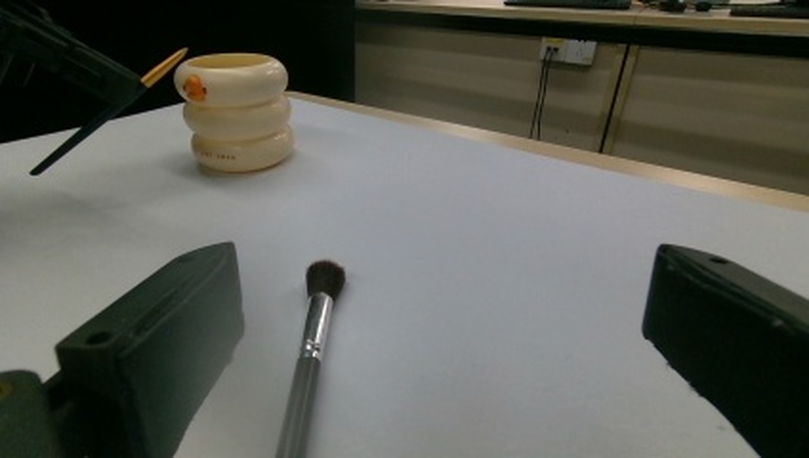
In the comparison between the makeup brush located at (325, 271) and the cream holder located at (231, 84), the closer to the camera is the makeup brush.
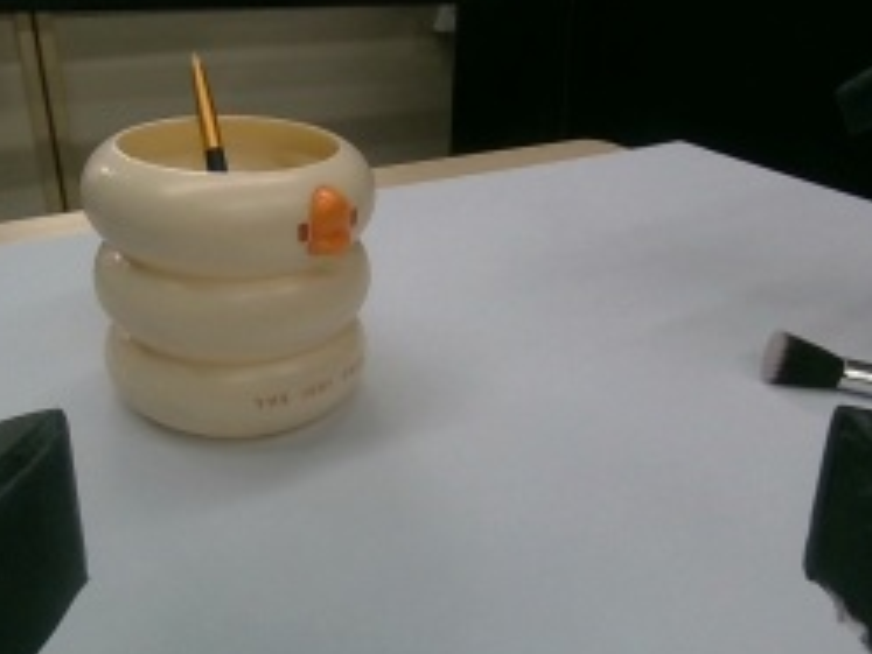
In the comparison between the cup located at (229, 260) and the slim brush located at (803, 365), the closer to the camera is the cup.
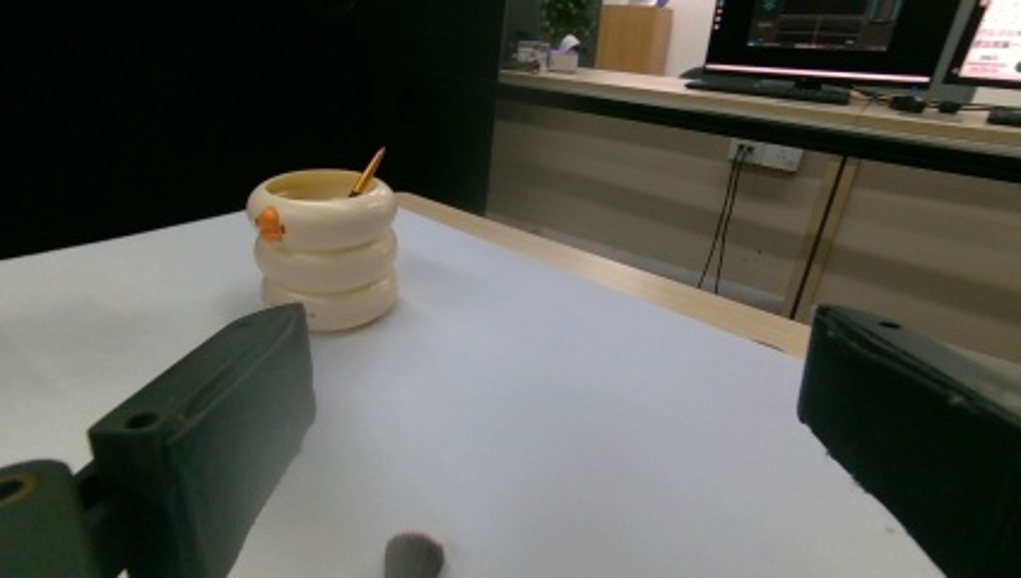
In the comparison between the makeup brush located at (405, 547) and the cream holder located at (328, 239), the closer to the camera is the makeup brush.
